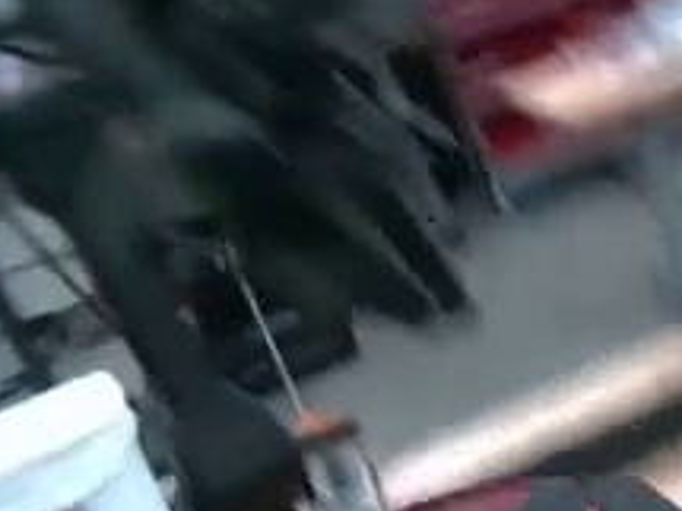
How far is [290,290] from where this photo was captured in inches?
14.88

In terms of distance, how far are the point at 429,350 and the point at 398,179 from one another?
3.190 m

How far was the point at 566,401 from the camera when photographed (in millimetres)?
857

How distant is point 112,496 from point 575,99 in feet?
4.888

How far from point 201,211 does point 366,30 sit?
90mm

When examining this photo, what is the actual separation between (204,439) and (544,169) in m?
4.181

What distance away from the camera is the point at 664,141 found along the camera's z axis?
292.1cm

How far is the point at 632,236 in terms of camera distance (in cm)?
381.9

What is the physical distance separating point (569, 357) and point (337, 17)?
9.077 feet

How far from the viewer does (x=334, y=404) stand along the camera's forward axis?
3446 millimetres

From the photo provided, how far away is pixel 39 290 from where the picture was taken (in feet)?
8.868

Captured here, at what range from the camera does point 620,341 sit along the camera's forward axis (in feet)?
9.832

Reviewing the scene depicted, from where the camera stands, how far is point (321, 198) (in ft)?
1.203

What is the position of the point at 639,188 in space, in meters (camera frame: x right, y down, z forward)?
(1.300, -0.289, 4.354)

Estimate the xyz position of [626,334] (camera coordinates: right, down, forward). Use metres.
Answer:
(0.871, 0.240, 3.024)

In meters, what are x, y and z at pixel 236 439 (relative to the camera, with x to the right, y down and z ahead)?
(-0.067, 0.123, 0.688)

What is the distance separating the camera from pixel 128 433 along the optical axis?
95.90 inches
